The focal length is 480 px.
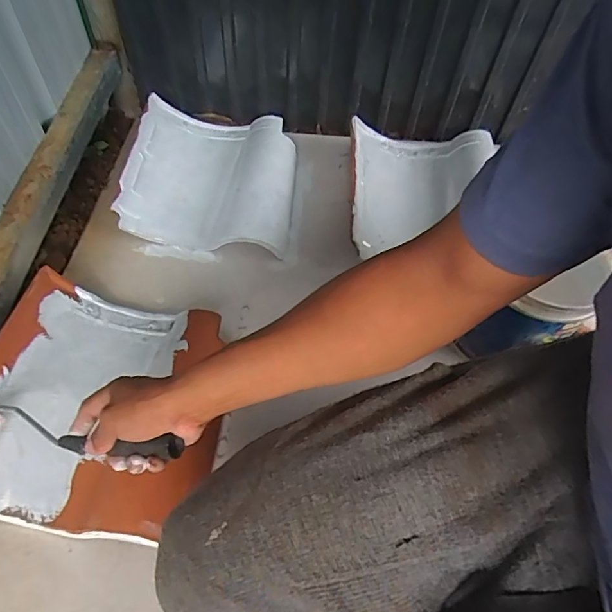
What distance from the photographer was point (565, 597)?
0.33 metres

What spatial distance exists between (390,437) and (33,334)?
0.51 metres

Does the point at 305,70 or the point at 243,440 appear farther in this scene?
the point at 305,70

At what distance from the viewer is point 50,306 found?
663 mm

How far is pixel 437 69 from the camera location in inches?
36.82

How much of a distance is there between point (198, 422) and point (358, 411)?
14.4cm

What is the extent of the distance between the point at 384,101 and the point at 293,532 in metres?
0.89

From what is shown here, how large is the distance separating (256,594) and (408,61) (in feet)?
3.02

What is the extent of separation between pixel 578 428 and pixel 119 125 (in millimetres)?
1058

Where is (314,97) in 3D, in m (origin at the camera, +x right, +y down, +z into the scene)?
(0.016, -0.439, 0.995)

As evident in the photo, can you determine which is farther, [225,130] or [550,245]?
[225,130]

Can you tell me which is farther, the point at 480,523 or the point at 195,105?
the point at 195,105

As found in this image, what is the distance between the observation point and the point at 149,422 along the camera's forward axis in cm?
41.3

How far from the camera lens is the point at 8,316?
2.053 ft

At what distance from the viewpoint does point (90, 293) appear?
71.0 cm

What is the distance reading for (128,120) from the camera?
42.18 inches

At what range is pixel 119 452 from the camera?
1.491ft

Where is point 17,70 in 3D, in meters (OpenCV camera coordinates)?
(-0.470, -0.383, 0.737)

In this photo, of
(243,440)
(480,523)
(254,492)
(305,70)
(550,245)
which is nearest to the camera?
(550,245)

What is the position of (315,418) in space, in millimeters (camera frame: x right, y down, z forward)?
(7, 96, 417)

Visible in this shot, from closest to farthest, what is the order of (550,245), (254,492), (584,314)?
(550,245)
(254,492)
(584,314)

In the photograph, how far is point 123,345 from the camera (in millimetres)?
695

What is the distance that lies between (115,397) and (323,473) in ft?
0.65
